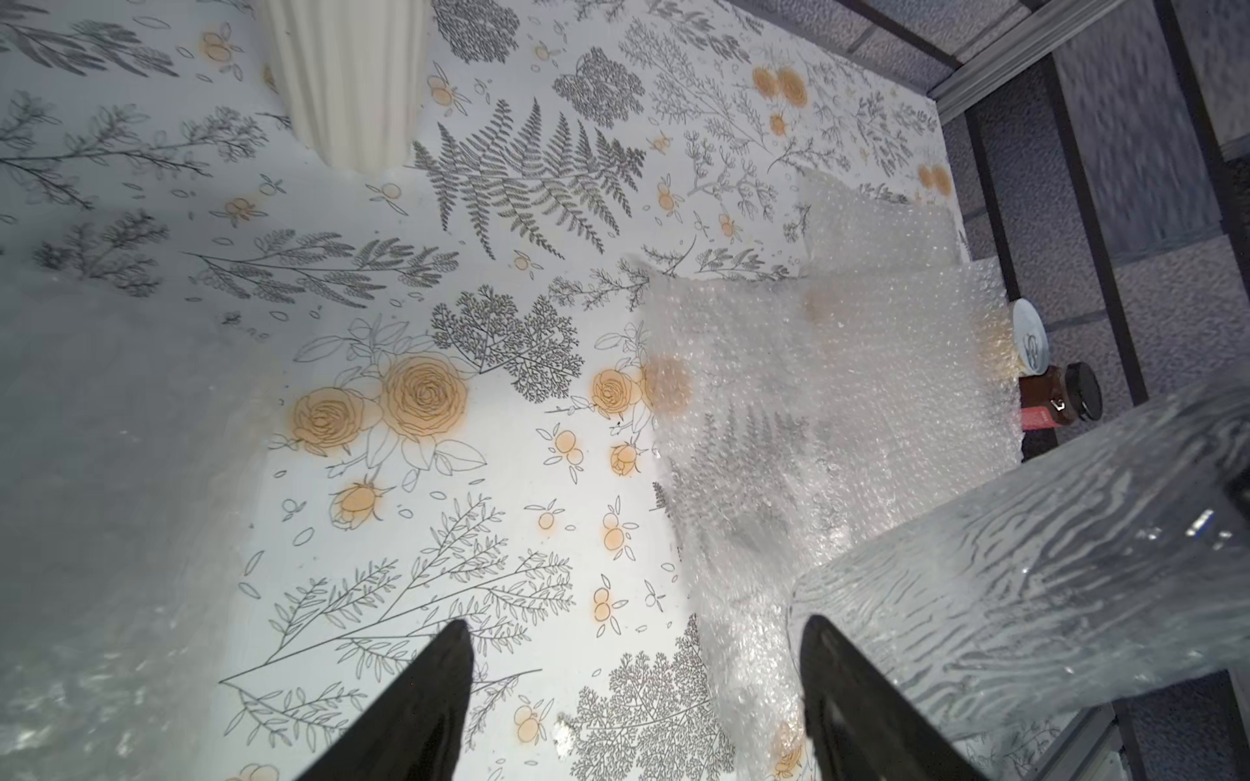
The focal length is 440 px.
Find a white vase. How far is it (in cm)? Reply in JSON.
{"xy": [349, 47], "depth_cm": 15.6}
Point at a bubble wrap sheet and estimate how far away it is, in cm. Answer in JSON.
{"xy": [835, 392], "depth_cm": 36.7}
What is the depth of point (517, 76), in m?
0.281
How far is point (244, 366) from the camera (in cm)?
19.0
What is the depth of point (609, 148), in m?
0.306
